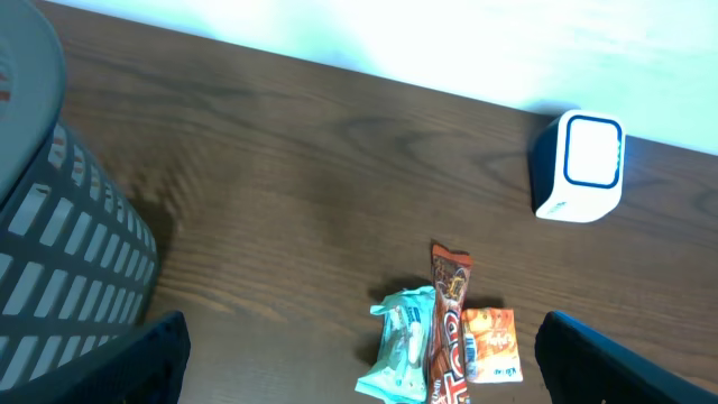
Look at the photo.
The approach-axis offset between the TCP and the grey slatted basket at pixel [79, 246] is 11.9 cm.
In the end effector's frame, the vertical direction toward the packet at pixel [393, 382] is down.
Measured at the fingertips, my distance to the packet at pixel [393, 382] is 29.0 cm.
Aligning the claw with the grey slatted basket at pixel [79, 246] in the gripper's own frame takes 17.6 cm left and 5.2 cm down.
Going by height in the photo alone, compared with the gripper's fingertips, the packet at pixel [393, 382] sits lower.
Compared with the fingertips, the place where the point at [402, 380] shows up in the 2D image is lower.
